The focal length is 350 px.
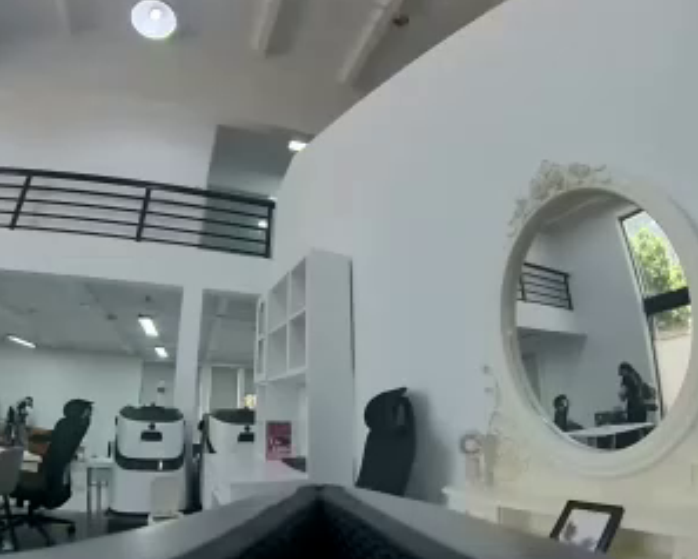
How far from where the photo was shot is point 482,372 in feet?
3.261

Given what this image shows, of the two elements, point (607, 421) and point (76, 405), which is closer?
point (607, 421)

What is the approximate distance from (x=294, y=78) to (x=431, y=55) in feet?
15.343

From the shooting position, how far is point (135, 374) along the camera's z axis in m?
4.776

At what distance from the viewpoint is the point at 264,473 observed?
5.143ft

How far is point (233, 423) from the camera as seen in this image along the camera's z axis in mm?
2656

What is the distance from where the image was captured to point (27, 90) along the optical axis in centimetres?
368.1

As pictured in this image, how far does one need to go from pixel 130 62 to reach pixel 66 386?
5052 mm

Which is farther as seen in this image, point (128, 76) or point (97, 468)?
point (128, 76)

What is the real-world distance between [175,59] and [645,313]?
610.3 cm

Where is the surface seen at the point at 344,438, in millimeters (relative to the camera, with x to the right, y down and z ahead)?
(-15, 765, 1607)

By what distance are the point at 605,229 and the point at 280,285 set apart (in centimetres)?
183.0

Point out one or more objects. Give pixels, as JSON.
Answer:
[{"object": "oval mirror", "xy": [607, 348]}]

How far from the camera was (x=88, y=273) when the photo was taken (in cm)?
322.9

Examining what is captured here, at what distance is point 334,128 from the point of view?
262.1 cm

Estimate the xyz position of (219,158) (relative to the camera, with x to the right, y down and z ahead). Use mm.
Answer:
(-1838, -1785, 4870)

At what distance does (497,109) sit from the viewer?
42.20 inches

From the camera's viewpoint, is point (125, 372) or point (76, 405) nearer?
point (76, 405)
